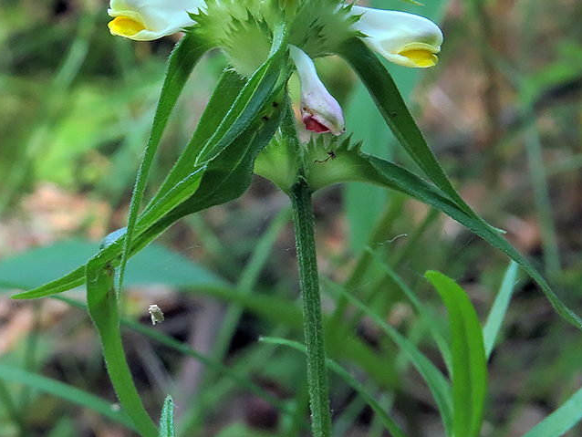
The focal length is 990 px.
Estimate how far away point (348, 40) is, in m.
0.115
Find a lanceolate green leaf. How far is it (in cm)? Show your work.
Position in the image: (200, 198)
Opposite edges: (14, 296), (282, 110)
Span in the image = √((282 - 14)² + (296 - 110)²) = 326 px
True span ≈ 3.3 cm
Depth = focal length · true span / span in the image = 990 · 3.3 / 326 = 10.0 cm
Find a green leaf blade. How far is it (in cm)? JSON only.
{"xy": [463, 368], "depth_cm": 12.3}
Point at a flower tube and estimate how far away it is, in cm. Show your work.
Position in the image: (150, 12)
Opposite edges: (109, 15), (203, 7)
Span in the image = √((203 - 109)² + (15 - 7)²) = 94 px
True span ≈ 1.1 cm
Depth = focal length · true span / span in the image = 990 · 1.1 / 94 = 11.6 cm
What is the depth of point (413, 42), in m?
0.117
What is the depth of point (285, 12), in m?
0.108
